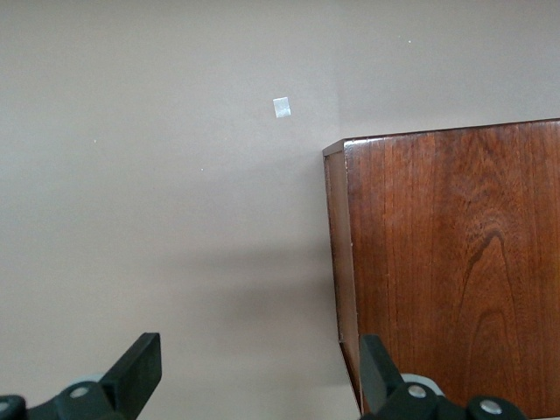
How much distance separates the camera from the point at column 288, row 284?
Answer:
Close to 23.0 in.
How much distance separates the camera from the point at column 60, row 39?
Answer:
Close to 21.0 in.
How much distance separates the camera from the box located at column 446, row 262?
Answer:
Close to 14.5 in.
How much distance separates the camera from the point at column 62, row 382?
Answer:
Close to 23.9 in.
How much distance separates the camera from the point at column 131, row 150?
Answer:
Close to 21.9 in.
